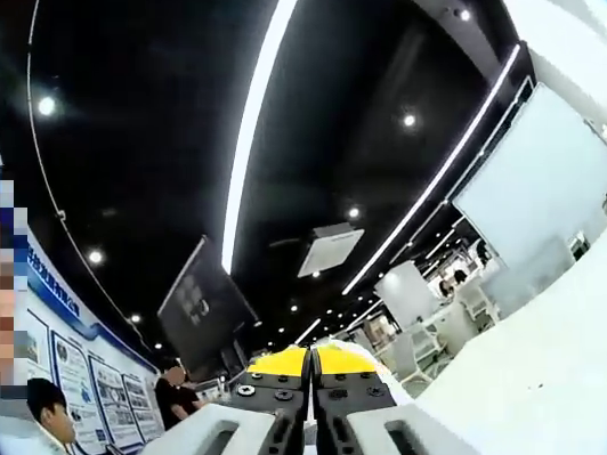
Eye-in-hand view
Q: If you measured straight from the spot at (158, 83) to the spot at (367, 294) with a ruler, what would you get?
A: 5.06 m
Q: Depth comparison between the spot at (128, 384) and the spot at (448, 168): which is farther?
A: the spot at (448, 168)
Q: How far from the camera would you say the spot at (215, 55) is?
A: 1.39 m
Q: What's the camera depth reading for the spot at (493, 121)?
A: 3.18 m
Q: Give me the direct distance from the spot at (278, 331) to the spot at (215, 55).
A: 5.19 m
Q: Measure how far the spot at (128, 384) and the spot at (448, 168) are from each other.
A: 6.43 m
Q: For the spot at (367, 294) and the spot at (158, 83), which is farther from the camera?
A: the spot at (367, 294)
